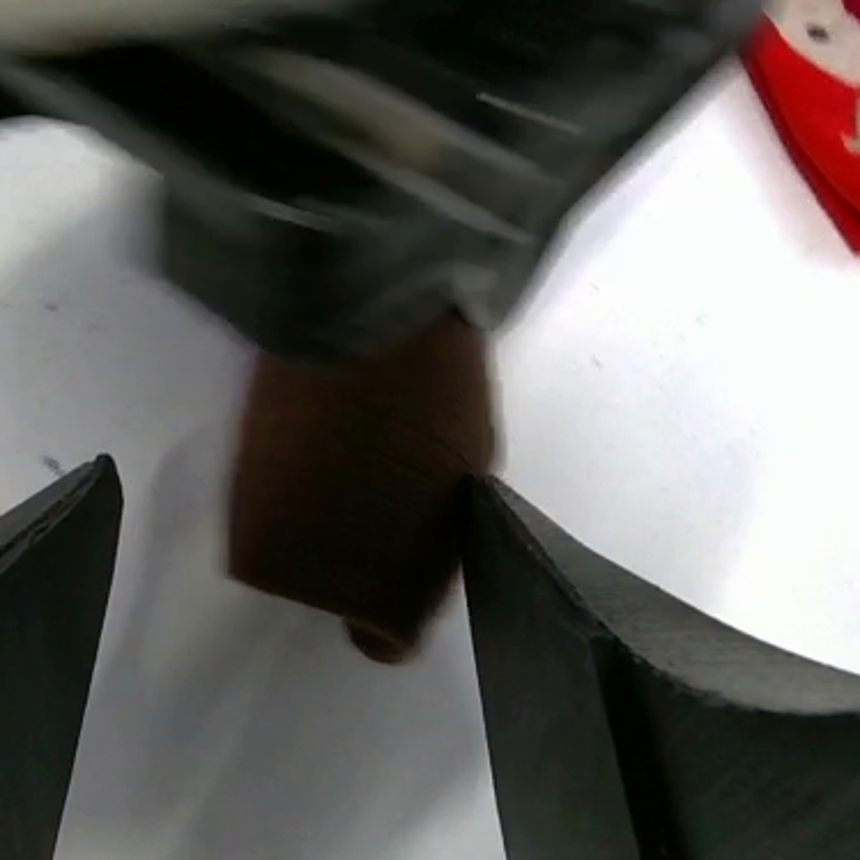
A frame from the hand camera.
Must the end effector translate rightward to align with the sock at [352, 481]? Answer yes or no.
Yes.
